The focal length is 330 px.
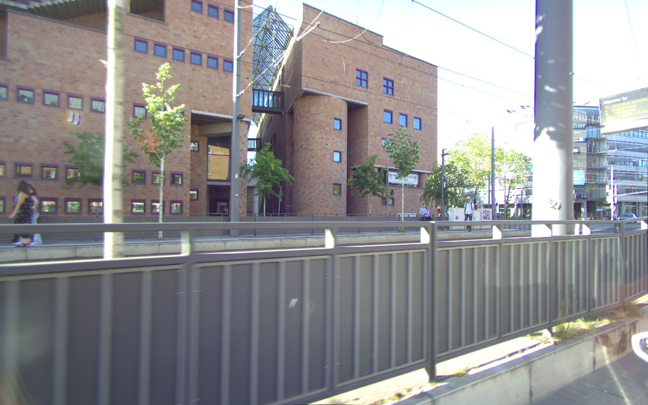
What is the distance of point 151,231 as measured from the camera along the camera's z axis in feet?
40.6

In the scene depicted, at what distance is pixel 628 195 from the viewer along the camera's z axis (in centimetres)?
7727

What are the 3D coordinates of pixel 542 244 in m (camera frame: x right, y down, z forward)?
(1.79, 0.32, 2.75)

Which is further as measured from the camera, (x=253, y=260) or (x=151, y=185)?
(x=151, y=185)

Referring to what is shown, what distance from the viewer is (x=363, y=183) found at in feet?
100

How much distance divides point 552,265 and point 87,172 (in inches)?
1012

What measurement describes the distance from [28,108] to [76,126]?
246 cm

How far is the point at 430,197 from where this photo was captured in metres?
37.8

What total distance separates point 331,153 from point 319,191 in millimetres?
4007

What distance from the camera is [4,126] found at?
64.1ft

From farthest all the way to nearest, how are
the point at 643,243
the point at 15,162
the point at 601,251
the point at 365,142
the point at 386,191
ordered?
the point at 365,142, the point at 386,191, the point at 15,162, the point at 643,243, the point at 601,251

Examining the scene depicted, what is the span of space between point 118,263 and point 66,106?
1907 centimetres

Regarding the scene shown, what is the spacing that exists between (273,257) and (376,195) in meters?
30.1

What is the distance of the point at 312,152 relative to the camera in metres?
34.4

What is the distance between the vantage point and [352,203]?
39.2 metres

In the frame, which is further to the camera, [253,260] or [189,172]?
[189,172]

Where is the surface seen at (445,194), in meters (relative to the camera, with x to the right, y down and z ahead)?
(12.70, -1.10, 35.38)

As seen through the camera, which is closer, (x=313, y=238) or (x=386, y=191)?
(x=313, y=238)

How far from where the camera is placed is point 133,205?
2304 centimetres

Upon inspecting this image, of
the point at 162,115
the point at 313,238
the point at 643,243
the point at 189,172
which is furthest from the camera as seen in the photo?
the point at 189,172

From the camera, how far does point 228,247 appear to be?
11.1 meters

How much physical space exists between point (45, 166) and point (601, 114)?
97.6 ft

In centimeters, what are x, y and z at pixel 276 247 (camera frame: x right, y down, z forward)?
(-173, 145, 1167)
